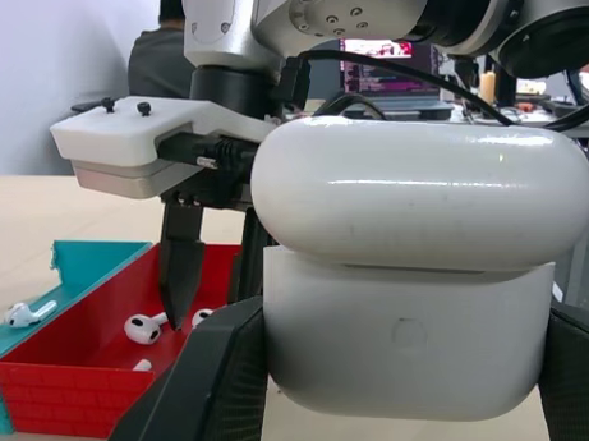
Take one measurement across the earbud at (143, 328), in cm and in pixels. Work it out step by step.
Actual size: about 2.1 cm
Edges: (124, 330), (160, 328)
Apparent size = sqrt((160 - 124)^2 + (330 - 328)^2) = 36 px
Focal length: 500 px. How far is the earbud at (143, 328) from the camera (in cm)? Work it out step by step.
Distance = focal length * actual size / apparent size = 500 * 2.1 / 36 = 29.2 cm
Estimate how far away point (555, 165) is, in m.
0.073
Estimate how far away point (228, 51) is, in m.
0.240
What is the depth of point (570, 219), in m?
0.073
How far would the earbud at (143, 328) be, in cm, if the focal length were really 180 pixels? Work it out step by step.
Distance = focal length * actual size / apparent size = 180 * 2.1 / 36 = 10.5 cm
